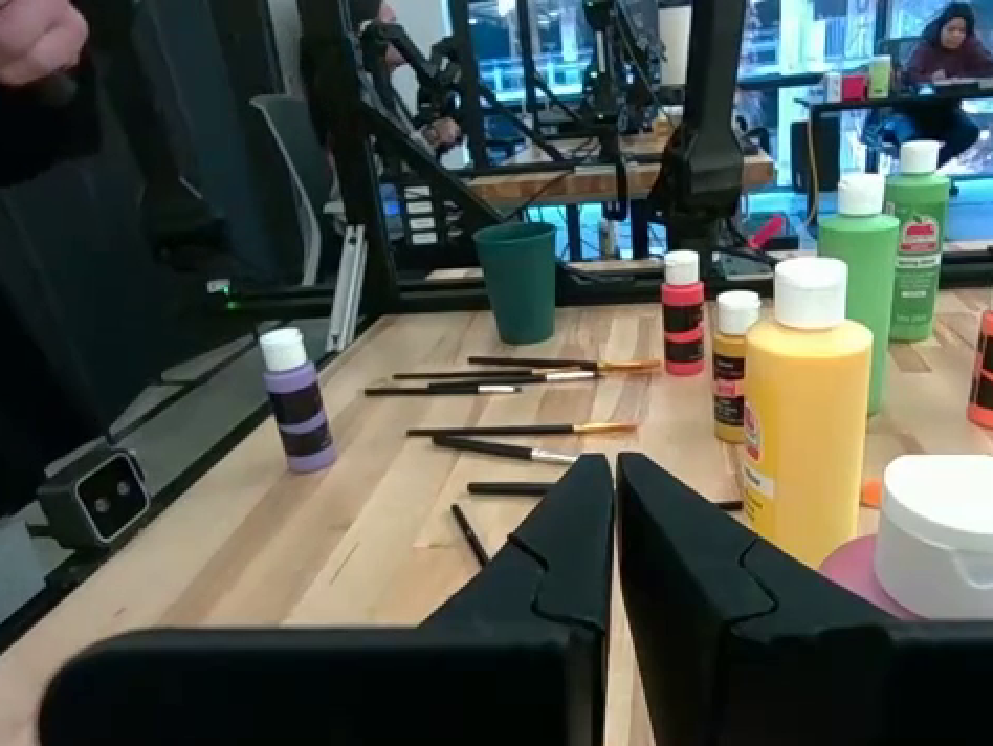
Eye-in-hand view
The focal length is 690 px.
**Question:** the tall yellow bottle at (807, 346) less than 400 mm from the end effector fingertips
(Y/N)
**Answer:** Y

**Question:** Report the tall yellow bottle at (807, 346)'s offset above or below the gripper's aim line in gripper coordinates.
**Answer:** down 2.5 cm

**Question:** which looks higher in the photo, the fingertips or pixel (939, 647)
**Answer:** the fingertips

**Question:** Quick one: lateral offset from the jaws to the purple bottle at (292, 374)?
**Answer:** left 19.2 cm

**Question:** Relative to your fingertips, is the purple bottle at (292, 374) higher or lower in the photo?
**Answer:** higher

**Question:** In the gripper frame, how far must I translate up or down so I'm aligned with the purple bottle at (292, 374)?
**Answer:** down 10.4 cm

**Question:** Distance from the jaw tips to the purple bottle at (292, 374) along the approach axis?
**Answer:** about 33.2 cm

